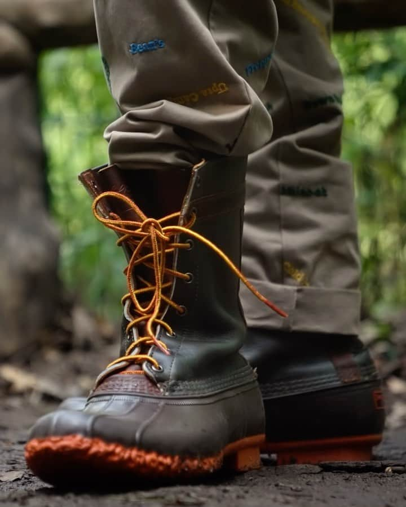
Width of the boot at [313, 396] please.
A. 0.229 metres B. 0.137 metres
B. 0.137 metres
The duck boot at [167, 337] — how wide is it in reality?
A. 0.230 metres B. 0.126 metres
B. 0.126 metres
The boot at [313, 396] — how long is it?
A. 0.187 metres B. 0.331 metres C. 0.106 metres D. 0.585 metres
B. 0.331 metres
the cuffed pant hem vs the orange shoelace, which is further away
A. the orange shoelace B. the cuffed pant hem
B. the cuffed pant hem
